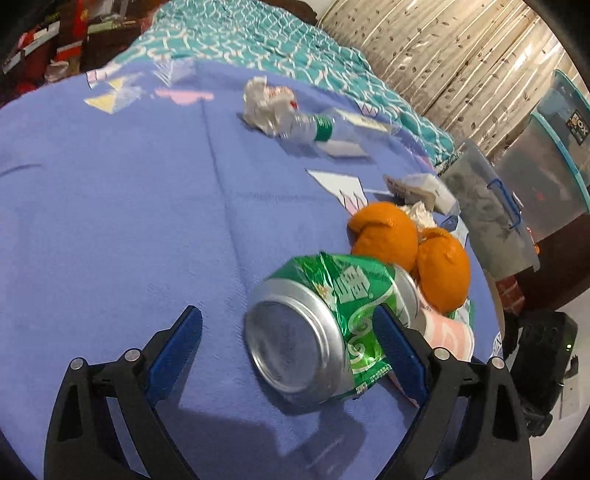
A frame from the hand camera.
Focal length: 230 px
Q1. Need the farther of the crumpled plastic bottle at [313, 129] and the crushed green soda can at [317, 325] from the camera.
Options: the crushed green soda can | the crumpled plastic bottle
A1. the crumpled plastic bottle

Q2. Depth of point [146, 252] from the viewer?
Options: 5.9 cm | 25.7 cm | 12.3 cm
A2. 12.3 cm

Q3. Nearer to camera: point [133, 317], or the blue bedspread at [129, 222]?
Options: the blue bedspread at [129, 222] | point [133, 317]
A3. point [133, 317]

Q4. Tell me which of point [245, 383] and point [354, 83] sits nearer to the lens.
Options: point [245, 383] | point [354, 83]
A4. point [245, 383]

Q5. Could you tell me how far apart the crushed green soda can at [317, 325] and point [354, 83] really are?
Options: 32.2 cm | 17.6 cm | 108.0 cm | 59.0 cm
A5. 108.0 cm

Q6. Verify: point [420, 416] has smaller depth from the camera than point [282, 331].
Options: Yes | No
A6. Yes

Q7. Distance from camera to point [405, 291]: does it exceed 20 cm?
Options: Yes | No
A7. No

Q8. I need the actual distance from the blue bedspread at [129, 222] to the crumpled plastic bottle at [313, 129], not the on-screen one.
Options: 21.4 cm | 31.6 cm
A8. 21.4 cm

